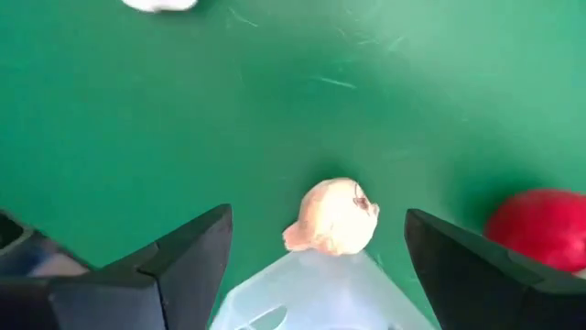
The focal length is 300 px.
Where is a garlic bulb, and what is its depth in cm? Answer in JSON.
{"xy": [332, 229], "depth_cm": 16.0}
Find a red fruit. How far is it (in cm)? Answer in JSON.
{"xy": [536, 225], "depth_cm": 14.4}
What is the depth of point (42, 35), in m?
0.171
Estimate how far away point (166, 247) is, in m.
0.071
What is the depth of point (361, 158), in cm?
18.3
